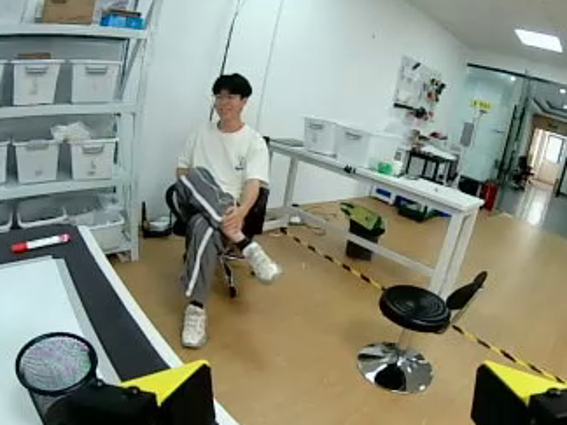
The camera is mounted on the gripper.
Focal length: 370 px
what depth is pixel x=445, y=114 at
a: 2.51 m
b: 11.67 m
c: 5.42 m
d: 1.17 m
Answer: c
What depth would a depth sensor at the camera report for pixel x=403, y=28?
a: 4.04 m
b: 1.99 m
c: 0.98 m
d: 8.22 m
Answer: a
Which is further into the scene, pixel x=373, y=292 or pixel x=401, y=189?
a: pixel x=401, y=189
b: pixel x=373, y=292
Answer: b
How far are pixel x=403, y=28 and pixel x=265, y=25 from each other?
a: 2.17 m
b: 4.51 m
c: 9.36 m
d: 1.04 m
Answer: a
